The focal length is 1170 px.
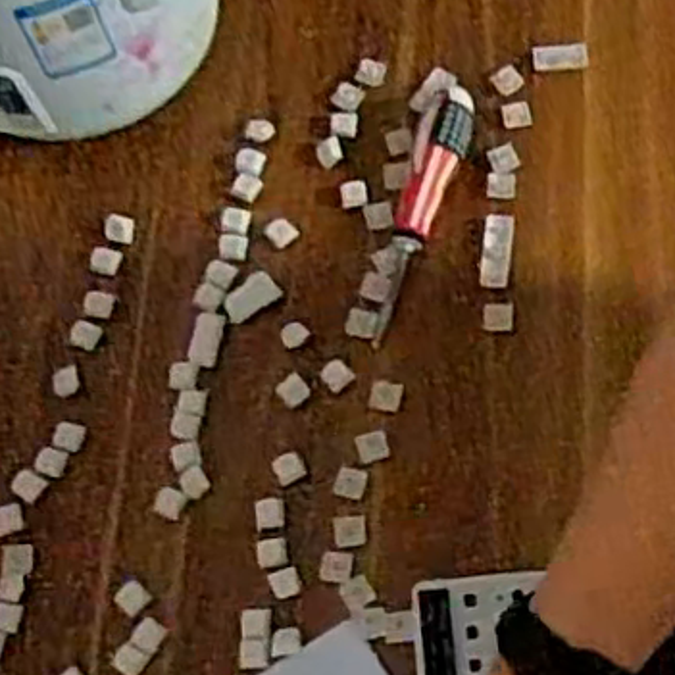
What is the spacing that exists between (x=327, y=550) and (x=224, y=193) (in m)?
0.269

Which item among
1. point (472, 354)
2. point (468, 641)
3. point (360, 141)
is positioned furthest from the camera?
point (360, 141)

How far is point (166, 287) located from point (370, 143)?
17.3 cm

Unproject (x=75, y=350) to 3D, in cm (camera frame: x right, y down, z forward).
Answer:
(-17.2, 1.0, 80.2)

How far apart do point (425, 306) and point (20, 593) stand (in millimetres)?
312

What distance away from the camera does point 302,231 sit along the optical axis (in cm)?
80.6

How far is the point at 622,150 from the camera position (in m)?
0.802

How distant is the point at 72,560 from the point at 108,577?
2.7 cm

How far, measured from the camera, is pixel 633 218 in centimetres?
78.8

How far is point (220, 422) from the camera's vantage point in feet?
2.502

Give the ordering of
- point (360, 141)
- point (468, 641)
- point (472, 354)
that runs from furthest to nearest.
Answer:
1. point (360, 141)
2. point (472, 354)
3. point (468, 641)

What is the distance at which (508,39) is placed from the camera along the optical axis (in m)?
0.909

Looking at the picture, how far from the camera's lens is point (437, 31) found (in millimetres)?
902

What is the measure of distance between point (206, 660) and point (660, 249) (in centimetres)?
39.9

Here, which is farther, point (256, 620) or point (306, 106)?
point (306, 106)

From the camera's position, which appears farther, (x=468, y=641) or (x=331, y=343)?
(x=331, y=343)

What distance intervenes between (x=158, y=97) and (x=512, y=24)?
0.902 feet

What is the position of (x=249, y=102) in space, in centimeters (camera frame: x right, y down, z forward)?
(-6.1, -16.5, 84.8)

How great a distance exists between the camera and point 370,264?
30.86 inches

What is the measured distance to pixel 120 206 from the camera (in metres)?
0.847

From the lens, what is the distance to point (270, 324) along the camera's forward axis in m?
0.783

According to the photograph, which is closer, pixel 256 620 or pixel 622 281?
pixel 256 620

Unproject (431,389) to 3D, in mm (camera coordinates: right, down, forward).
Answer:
(61, 33, 749)
